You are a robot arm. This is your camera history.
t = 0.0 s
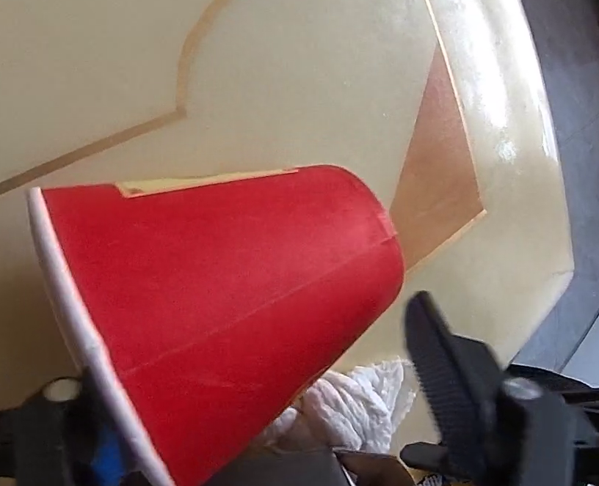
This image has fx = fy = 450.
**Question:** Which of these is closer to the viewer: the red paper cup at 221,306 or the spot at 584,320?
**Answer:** The red paper cup at 221,306

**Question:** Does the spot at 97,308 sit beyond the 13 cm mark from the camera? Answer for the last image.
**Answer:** Nope

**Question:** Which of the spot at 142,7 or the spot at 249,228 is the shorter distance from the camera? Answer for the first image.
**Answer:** The spot at 249,228

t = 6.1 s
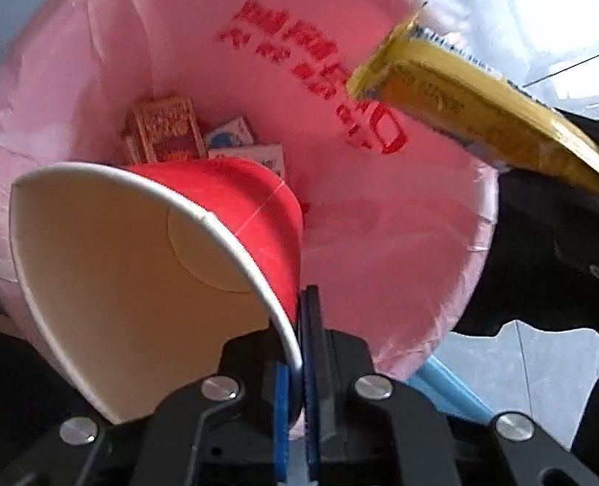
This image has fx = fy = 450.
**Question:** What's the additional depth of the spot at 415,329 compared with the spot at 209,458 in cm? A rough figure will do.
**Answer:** 17 cm

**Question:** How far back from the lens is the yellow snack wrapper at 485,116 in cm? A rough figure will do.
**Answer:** 11 cm

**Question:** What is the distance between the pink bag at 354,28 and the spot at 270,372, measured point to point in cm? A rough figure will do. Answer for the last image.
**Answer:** 22 cm

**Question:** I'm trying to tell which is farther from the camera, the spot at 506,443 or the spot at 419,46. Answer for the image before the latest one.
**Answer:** The spot at 419,46

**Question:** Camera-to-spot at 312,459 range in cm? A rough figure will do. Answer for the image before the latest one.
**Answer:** 13 cm

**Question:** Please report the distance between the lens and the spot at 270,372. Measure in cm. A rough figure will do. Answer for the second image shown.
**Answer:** 9 cm

